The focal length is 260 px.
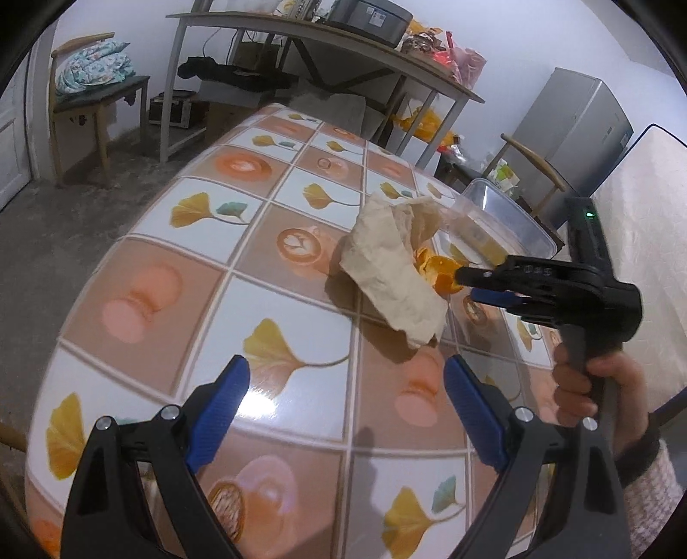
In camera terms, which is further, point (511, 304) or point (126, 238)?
point (511, 304)

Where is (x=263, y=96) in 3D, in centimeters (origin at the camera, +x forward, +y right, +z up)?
(82.1, -31.1, 76.7)

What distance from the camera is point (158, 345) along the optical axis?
0.382 feet

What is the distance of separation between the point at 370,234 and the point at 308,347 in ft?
0.301

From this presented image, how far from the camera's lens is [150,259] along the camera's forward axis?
14.3 centimetres

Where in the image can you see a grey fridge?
(576, 125)

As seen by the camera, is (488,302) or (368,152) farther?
(368,152)

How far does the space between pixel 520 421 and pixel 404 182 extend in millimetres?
400

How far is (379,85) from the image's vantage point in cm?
126.1

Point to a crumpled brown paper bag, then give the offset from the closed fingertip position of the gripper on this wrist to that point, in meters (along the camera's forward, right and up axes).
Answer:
[393,267], offset (0.066, 0.040, 0.050)

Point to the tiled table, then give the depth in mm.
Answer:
(171, 283), 141 mm

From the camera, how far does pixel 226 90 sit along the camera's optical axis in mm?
756

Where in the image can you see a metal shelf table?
(326,38)

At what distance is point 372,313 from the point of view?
197 millimetres

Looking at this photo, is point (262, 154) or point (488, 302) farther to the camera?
point (262, 154)

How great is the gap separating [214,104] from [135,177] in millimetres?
455

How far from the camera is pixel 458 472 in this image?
136mm

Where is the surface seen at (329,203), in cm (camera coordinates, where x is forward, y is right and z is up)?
(26.8, -1.3, 8.9)

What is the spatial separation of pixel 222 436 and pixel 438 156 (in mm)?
1749

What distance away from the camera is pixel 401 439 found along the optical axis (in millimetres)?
141

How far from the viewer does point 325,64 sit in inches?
47.96
